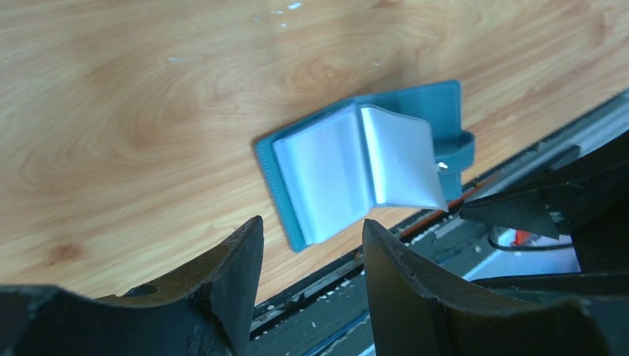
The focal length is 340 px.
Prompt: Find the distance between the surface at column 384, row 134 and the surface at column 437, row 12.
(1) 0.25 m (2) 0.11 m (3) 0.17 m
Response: 2

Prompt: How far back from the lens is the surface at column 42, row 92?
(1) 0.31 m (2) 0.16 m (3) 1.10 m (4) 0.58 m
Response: 2

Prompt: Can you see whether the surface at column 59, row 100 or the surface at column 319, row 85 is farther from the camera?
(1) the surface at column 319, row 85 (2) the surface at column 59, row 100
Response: 1

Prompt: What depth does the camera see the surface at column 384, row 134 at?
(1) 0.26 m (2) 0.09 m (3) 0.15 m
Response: 1

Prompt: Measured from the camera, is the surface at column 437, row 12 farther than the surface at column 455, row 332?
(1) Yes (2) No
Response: 1

